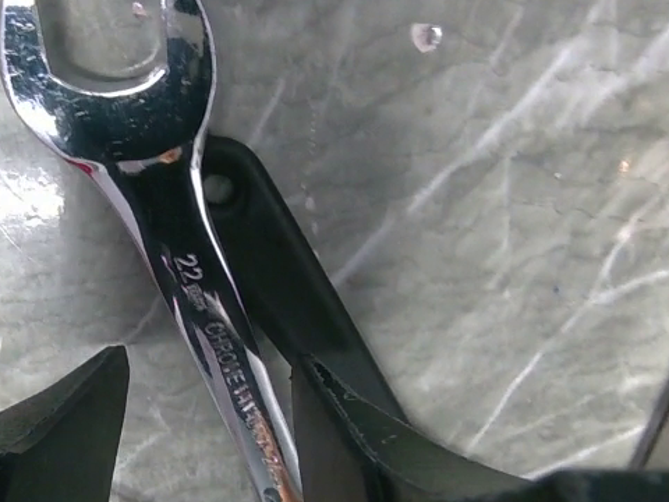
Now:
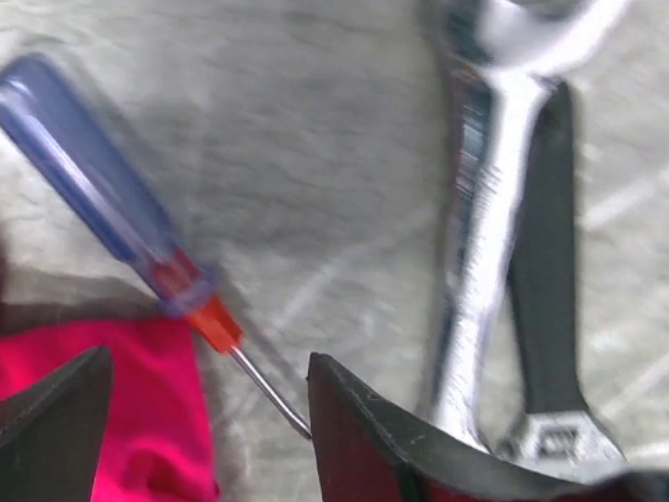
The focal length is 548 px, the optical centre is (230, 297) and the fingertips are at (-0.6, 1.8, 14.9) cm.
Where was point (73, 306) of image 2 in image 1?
out of view
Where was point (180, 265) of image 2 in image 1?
out of view
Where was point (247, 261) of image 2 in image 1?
[0, 387]
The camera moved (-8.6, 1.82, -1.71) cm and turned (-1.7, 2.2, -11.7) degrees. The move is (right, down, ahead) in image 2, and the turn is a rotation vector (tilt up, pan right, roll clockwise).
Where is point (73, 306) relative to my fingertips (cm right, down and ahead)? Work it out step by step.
Same point in image 1: out of view, so can't triangulate
Estimated depth ≈ 18.8 cm
Right of the camera = (x - centre x) · depth / focal length = (73 - 230) · 18.8 / 548 = -5.4 cm
Down from the camera = (y - centre y) · depth / focal length = (306 - 297) · 18.8 / 548 = 0.3 cm
Offset = (right, down, depth) - fingertips = (-5.4, 0.3, 18.8) - (-0.6, 1.8, 14.9) = (-4.8, -1.5, 3.9) cm
Between the fingers? no
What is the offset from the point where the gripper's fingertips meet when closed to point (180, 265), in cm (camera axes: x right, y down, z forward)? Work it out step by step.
Same point in image 1: out of view, so can't triangulate
Estimated depth ≈ 16.4 cm
Right of the camera = (x - centre x) · depth / focal length = (180 - 230) · 16.4 / 548 = -1.5 cm
Down from the camera = (y - centre y) · depth / focal length = (265 - 297) · 16.4 / 548 = -1.0 cm
Offset = (right, down, depth) - fingertips = (-1.5, -1.0, 16.4) - (-0.6, 1.8, 14.9) = (-0.9, -2.8, 1.5) cm
Between the fingers? no
